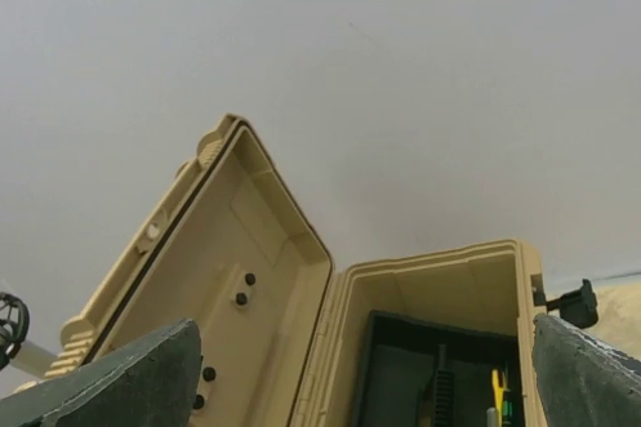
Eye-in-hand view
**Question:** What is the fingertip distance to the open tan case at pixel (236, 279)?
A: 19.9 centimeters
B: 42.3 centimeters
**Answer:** B

